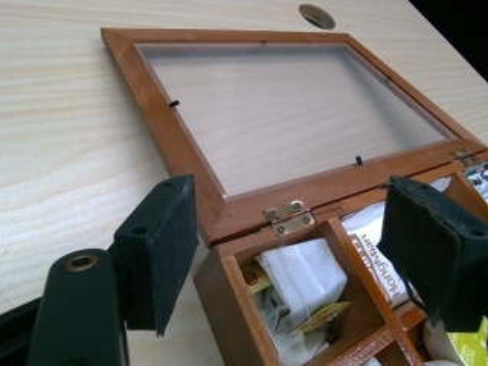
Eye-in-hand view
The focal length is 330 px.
> Compute the depth of the wooden box at (x=282, y=115) in camera coordinates.
Around 0.282m.
> I'm curious how wide the brass hinge at (x=288, y=217) is.
I'd put it at 0.015m.
> What's the camera's distance to the brass hinge at (x=288, y=217)?
About 0.166m.
